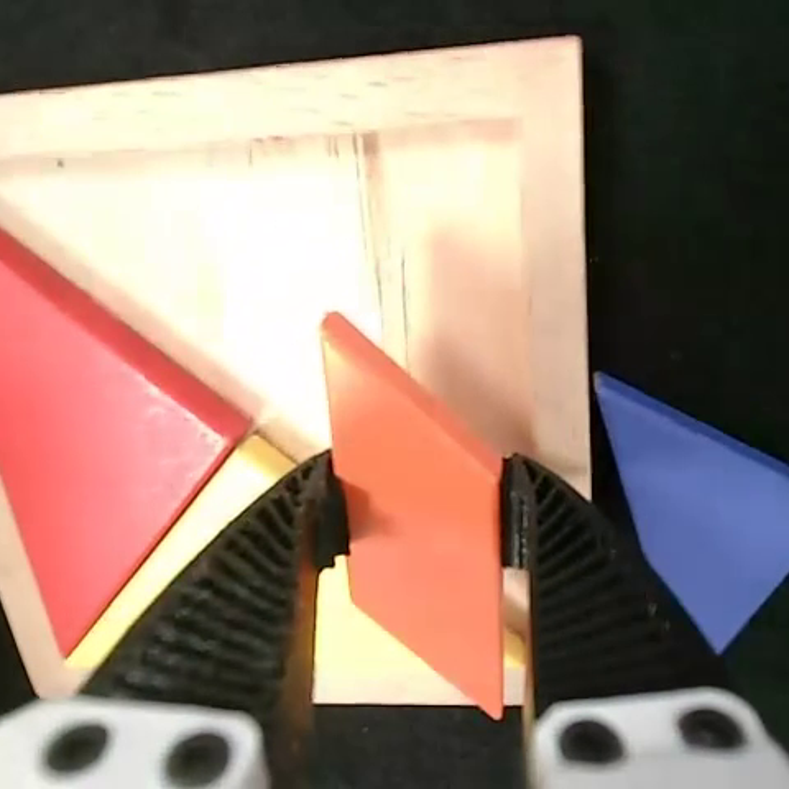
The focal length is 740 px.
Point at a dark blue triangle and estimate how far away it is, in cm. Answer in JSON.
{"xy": [709, 502], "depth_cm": 13.2}
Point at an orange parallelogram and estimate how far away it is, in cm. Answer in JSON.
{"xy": [419, 543], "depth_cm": 12.5}
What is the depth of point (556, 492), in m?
0.116
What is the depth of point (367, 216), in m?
0.125
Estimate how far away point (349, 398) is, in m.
0.117
